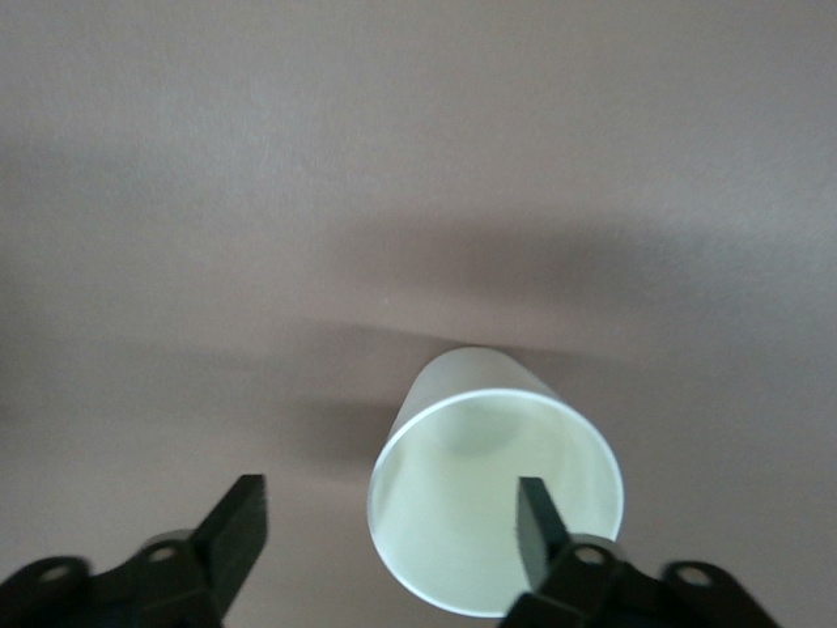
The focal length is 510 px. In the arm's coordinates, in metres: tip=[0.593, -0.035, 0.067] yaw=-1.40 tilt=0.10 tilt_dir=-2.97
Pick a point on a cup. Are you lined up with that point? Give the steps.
Cup: at (480, 424)
Where the gripper would land: (390, 511)
Gap right in the image: about 0.038 m
Gap up in the image: about 0.001 m
Image right, in the arm's axes = (cos(yaw), sin(yaw)) = (cos(-1.40), sin(-1.40)) = (0.170, -0.985)
Image up, in the arm's axes = (-sin(yaw), cos(yaw)) = (0.985, 0.170)
Move = gap right * image right + gap up * image up = 0.038 * (0.170, -0.985) + 0.001 * (0.985, 0.170) = (0.007, -0.037) m
Target = tip + move = (0.593, -0.035) + (0.007, -0.037) = (0.600, -0.072) m
Distance to move = sqrt(0.007^2 + (-0.037)^2) = 0.038 m
Lined up (within 0.02 m)? 0.038 >= 0.02, so no
